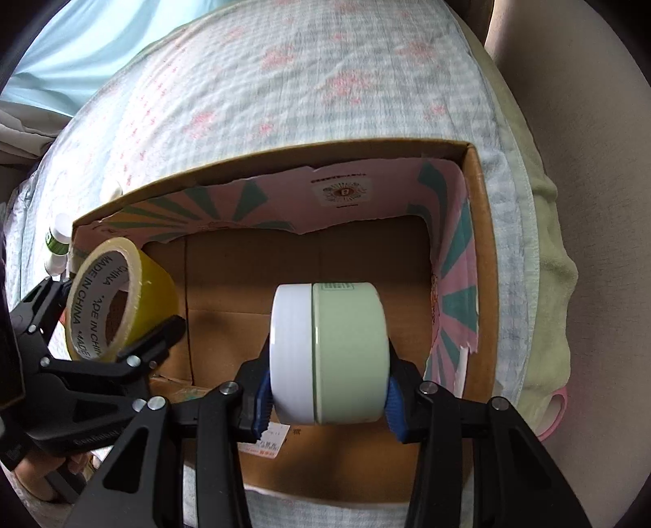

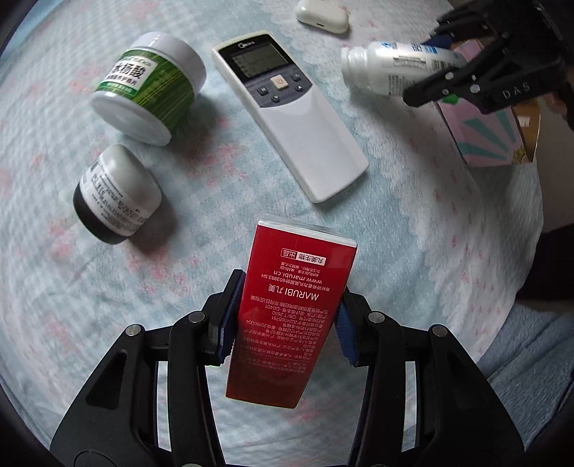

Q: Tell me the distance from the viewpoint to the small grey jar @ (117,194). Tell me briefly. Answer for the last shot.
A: Close to 90 mm.
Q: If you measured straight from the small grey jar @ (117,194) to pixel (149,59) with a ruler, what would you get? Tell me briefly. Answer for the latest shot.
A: They're about 77 mm apart.
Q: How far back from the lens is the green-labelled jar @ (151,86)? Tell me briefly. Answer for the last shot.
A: I'd estimate 81 mm.
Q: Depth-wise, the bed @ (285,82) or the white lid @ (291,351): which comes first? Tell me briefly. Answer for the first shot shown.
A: That's the white lid.
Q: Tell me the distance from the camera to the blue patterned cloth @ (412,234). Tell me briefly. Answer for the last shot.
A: Maybe 186 mm.
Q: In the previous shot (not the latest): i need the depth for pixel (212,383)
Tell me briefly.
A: About 199 mm.
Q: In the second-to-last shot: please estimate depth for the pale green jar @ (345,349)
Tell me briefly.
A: Roughly 87 mm.
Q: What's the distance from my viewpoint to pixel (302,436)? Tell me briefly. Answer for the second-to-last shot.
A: Pixel (302,436) sits about 130 mm away.
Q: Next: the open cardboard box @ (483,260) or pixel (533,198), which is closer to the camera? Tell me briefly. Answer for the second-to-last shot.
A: It's the open cardboard box @ (483,260).
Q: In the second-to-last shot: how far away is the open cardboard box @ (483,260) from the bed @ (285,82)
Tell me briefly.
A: Around 252 mm, point to point.
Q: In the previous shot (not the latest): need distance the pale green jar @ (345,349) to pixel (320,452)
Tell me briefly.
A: 80 mm or so.
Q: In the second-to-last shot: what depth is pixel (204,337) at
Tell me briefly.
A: Around 202 mm.
